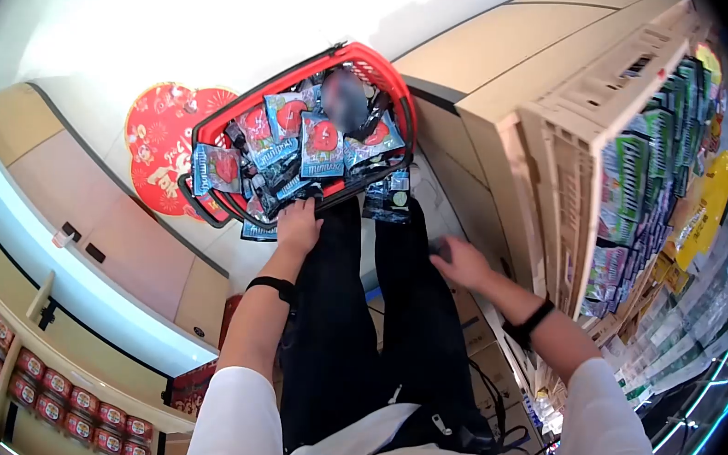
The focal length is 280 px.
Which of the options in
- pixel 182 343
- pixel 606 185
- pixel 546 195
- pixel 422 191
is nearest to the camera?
pixel 606 185

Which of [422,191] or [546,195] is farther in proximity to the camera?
[422,191]

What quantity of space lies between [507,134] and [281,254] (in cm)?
39.1

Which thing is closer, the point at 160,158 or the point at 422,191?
the point at 160,158

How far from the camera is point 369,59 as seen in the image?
0.498 metres

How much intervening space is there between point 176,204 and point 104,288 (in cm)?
44.0

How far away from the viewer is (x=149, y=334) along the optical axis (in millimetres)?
660

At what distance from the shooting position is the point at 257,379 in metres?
0.255

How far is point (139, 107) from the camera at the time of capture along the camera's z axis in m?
0.654

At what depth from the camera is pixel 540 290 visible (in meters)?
0.553

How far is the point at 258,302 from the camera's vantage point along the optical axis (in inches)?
13.72

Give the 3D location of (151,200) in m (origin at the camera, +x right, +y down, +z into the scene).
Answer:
(-0.813, -0.107, 0.863)

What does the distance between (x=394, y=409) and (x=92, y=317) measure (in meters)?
0.906

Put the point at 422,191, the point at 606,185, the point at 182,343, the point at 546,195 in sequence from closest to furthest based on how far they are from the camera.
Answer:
1. the point at 606,185
2. the point at 546,195
3. the point at 182,343
4. the point at 422,191

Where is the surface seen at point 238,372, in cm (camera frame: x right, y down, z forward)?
(-13.0, 15.5, 25.1)

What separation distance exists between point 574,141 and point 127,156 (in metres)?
1.177

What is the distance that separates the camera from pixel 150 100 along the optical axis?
0.656 m

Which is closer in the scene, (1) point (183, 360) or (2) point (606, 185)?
(2) point (606, 185)

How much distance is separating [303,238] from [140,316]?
62.6cm

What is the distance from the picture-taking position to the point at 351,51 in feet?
1.576

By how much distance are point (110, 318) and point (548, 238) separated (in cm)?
113.1

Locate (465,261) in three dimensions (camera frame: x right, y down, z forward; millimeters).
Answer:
(178, 59, 472)

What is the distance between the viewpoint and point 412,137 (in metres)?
0.594
